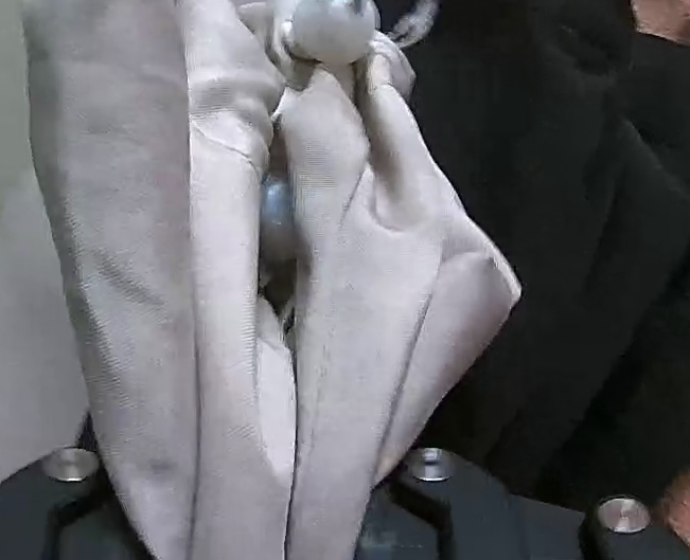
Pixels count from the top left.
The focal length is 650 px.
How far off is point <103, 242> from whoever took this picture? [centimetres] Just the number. 8.1
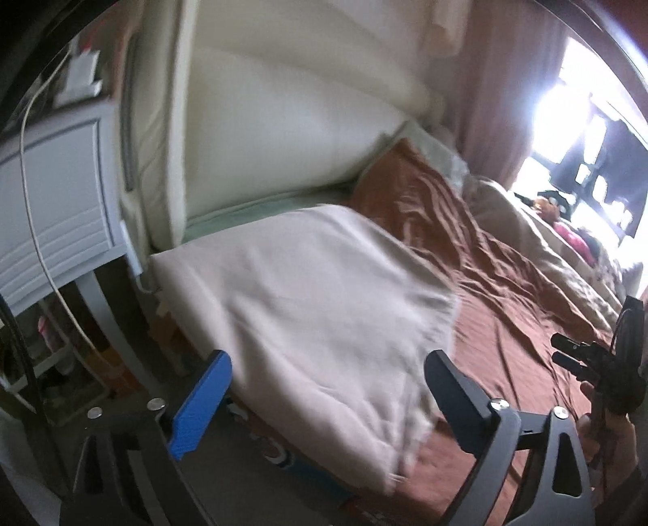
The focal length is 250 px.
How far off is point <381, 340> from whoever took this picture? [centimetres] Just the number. 25.4
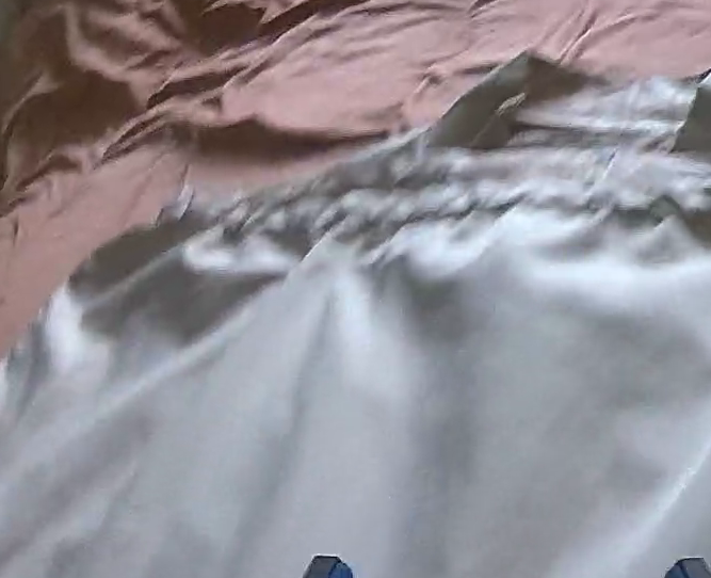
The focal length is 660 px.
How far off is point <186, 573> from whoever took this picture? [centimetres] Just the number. 18.4
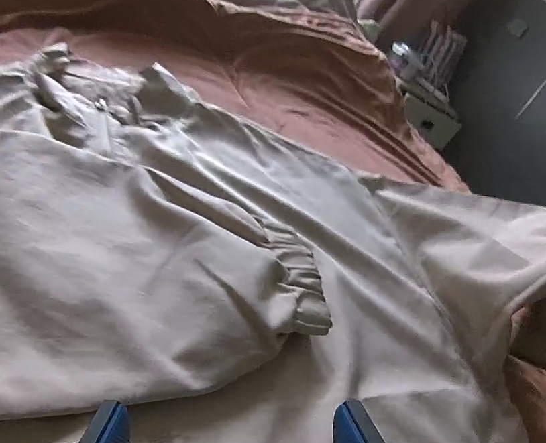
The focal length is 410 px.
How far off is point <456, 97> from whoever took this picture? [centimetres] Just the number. 161.3
